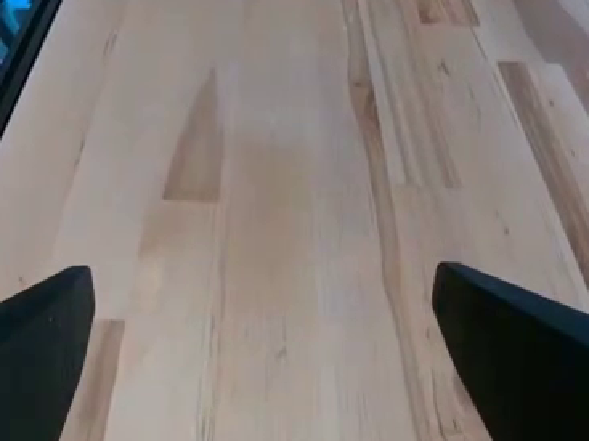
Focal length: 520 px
<question>At what distance from the camera does pixel [164, 69] appear? Use inches.</question>
<answer>13.2</answer>
<question>Which is further off, pixel [268, 2] or pixel [467, 162]?</question>
<answer>pixel [268, 2]</answer>
<question>Next: pixel [145, 212] or pixel [10, 374], which is closer to the camera?</question>
<answer>pixel [10, 374]</answer>
<question>what is distance of pixel [24, 212] to the camera
Use inches.</question>
<answer>10.2</answer>
<question>What is the distance between the camera and pixel [419, 390]? Use inches.</question>
<answer>9.2</answer>
<question>Find the real distance, not the image one, between pixel [24, 212] and pixel [419, 390]. Use inches.</question>
<answer>8.3</answer>
